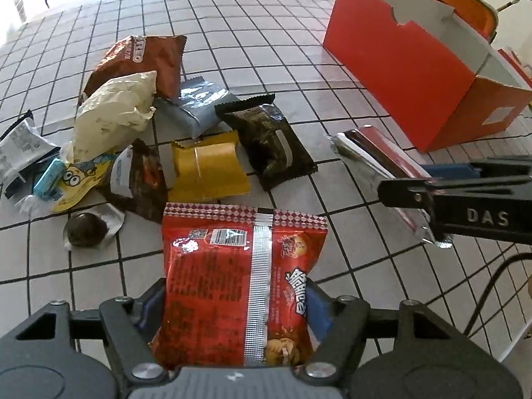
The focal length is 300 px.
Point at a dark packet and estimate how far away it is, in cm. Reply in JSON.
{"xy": [278, 156], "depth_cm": 23.2}
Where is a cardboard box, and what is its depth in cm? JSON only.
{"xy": [449, 90], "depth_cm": 20.9}
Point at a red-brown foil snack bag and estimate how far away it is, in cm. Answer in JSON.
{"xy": [133, 54], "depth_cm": 22.9}
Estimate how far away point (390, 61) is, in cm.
26.7
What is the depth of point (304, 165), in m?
0.24
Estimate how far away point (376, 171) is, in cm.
20.2
